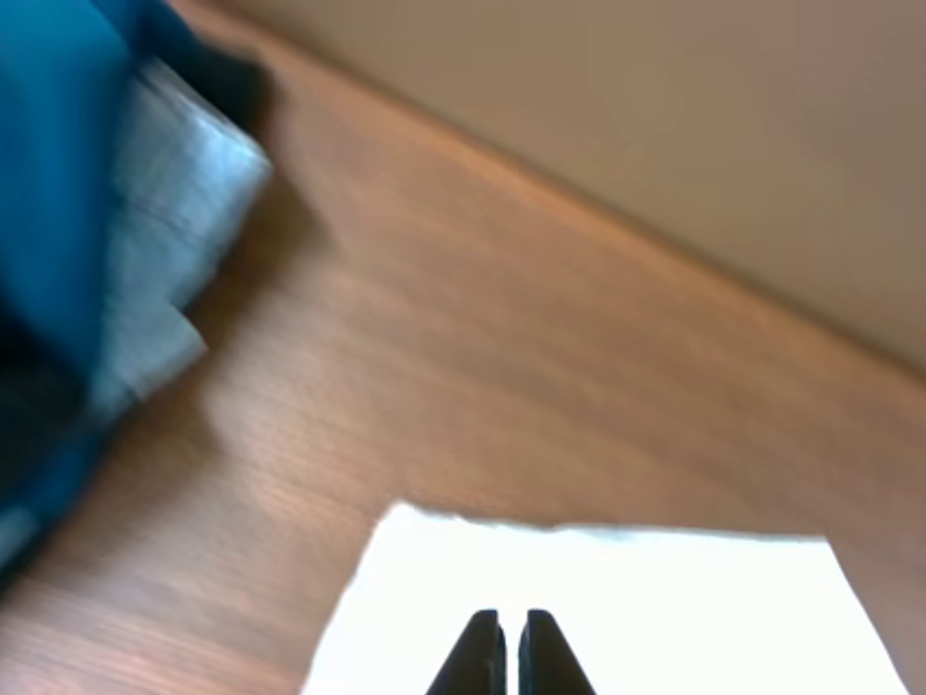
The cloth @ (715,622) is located 24.9 cm from the end effector's fingertips.
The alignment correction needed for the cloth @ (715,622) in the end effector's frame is 8.8 cm right and 15.9 cm down.
